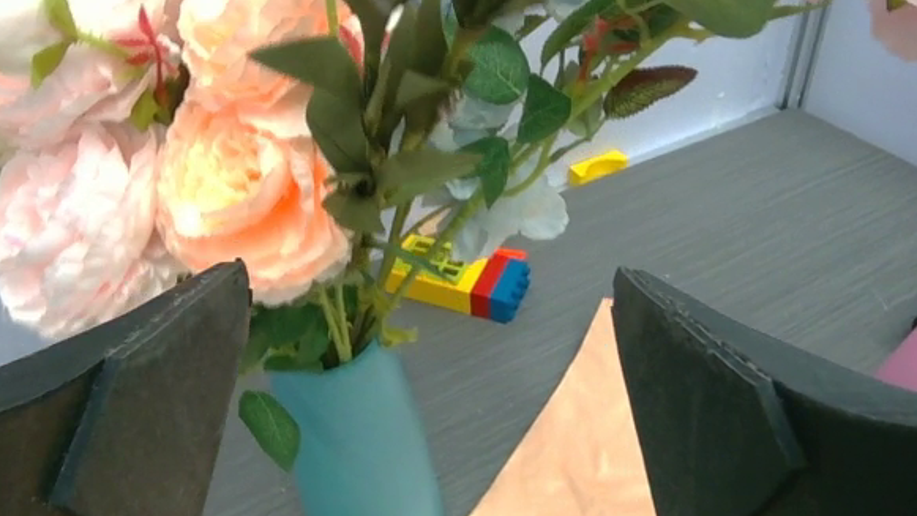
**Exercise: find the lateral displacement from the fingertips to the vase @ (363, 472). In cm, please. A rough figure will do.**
Just about 4 centimetres to the left.

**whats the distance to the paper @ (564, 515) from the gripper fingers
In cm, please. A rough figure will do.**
Around 43 centimetres to the paper @ (564, 515).

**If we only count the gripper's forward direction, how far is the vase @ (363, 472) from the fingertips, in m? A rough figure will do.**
0.05 metres.

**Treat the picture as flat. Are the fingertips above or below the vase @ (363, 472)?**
The fingertips appear above the vase @ (363, 472) in the picture.

